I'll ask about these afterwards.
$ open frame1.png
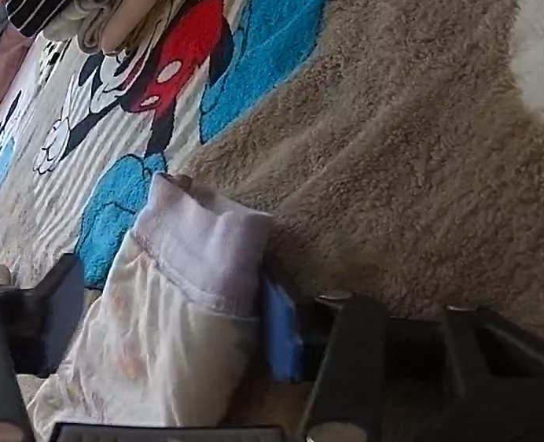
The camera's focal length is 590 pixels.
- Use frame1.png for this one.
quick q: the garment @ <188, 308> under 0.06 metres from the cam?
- Nope
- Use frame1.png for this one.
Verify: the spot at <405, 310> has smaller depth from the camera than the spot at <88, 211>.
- Yep
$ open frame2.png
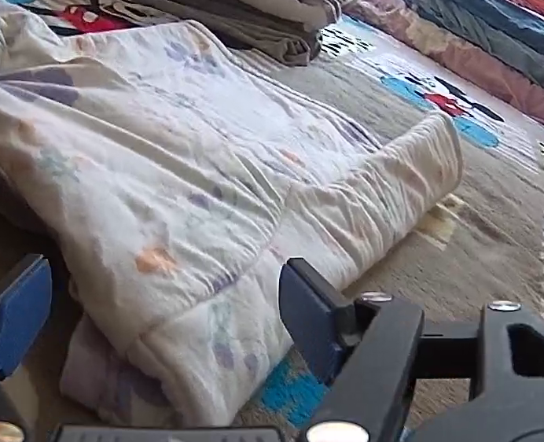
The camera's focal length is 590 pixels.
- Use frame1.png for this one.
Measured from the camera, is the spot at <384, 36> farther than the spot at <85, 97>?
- Nope
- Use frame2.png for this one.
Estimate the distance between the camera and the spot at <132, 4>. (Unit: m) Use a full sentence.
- Relative to the camera, the spot at <132, 4> sits at a depth of 0.582 metres.
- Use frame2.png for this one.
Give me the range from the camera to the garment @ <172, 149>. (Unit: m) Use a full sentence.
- The garment @ <172, 149> is at a depth of 0.253 metres.
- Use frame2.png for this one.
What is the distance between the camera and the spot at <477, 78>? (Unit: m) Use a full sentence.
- The distance from the camera to the spot at <477, 78> is 1.238 metres.
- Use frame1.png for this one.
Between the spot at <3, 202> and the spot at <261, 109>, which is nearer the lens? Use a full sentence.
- Comparing the spot at <261, 109> and the spot at <3, 202>, the smaller distance from the camera belongs to the spot at <261, 109>.
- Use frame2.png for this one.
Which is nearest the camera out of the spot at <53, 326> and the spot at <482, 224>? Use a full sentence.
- Of the spot at <53, 326> and the spot at <482, 224>, the shallower in depth is the spot at <53, 326>.
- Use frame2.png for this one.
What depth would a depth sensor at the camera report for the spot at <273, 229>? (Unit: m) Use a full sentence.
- Looking through the camera, the spot at <273, 229> is about 0.244 metres away.
